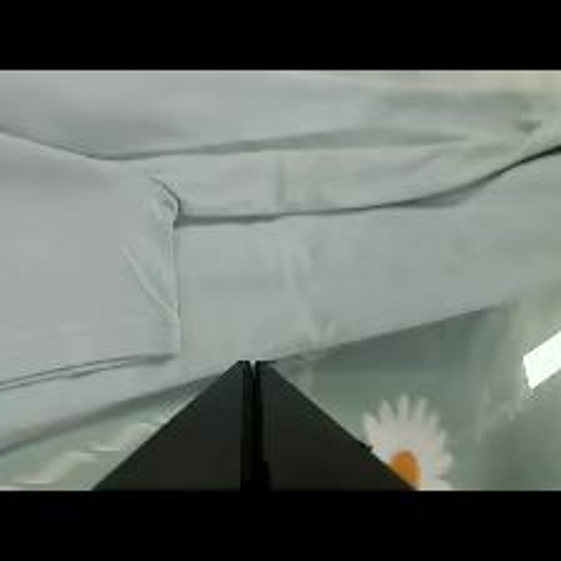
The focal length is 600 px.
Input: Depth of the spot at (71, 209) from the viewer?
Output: That's 11.4 inches.
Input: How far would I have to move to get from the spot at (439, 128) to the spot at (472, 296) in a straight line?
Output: Close to 5.5 inches.
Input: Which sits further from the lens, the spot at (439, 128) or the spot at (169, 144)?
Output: The spot at (439, 128) is deeper.
